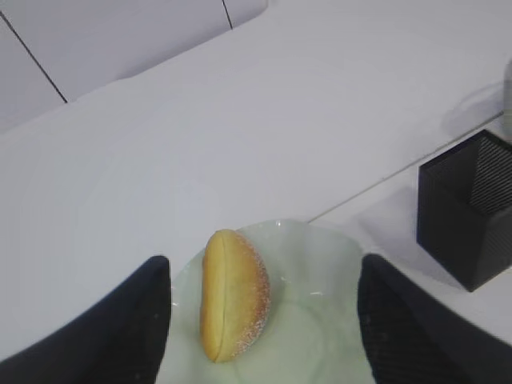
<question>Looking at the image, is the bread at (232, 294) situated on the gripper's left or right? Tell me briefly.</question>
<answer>Should be left.</answer>
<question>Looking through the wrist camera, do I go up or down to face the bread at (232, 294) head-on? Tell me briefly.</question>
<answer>Down.</answer>
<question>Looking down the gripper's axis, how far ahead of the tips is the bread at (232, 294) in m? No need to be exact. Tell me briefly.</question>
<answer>Something like 0.19m.</answer>
